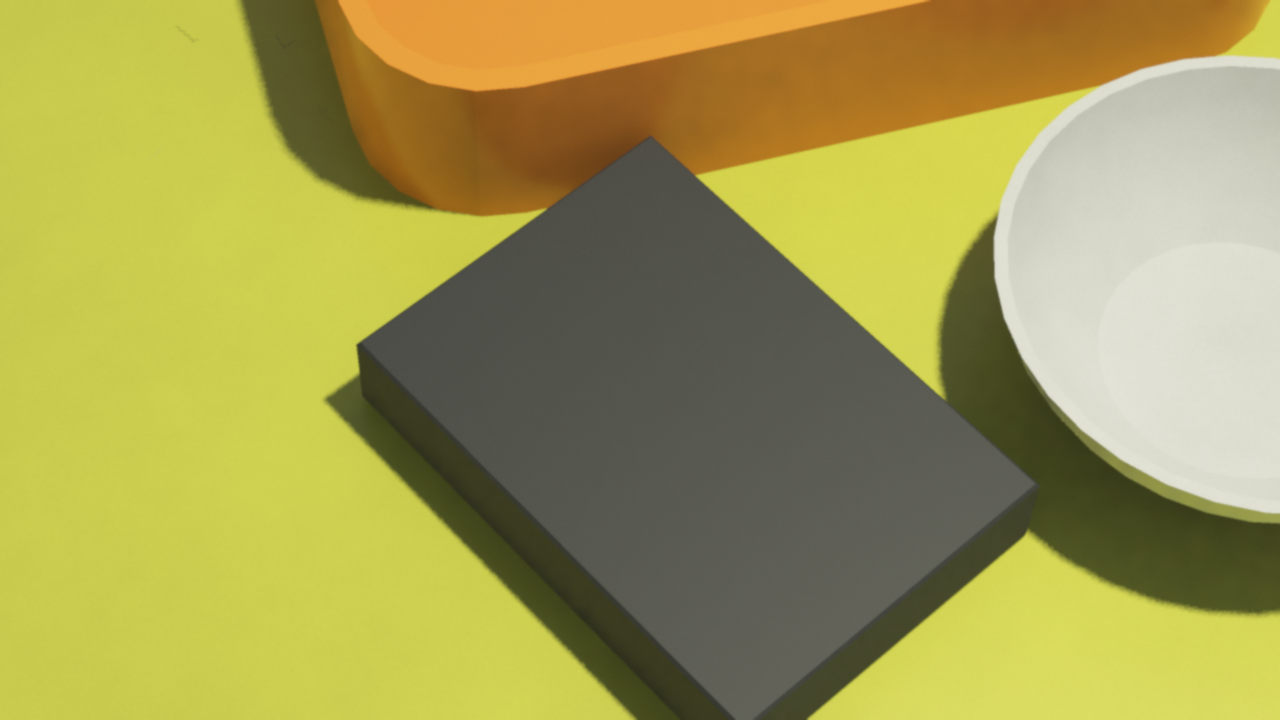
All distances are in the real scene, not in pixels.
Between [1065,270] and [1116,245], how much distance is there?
0.060ft

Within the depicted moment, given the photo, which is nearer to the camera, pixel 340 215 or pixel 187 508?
pixel 187 508

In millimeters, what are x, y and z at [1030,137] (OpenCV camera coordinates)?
(97, -55, 671)

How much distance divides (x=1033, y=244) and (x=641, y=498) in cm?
11.3

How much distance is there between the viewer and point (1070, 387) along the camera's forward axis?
615mm

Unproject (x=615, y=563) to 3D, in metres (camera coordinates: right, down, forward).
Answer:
(-0.005, 0.043, 0.578)

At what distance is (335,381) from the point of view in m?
0.63

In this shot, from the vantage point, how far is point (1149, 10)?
0.66m

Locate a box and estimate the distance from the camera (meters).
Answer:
[695, 444], 0.594 meters

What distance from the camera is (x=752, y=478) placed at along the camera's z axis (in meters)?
0.59

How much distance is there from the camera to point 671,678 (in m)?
0.57

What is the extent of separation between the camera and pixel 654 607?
22.54 inches

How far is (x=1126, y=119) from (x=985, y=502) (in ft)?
0.35

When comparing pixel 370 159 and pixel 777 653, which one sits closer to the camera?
pixel 777 653

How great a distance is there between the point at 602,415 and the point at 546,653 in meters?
0.05

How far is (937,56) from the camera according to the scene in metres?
0.65

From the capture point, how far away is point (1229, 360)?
0.63 m

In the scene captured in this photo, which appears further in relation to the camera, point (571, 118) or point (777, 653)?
point (571, 118)
